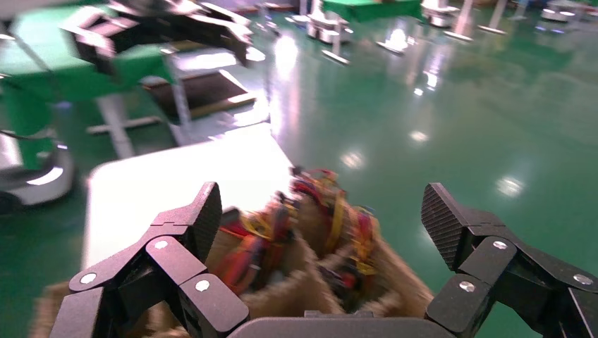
depth to the point at [505, 123] = 2.50 metres
farther from camera (the point at [251, 159] vs the point at [29, 291]) = the point at [29, 291]
the point at [581, 259] camera depth = 1.45 metres
the point at [63, 224] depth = 1.56 metres
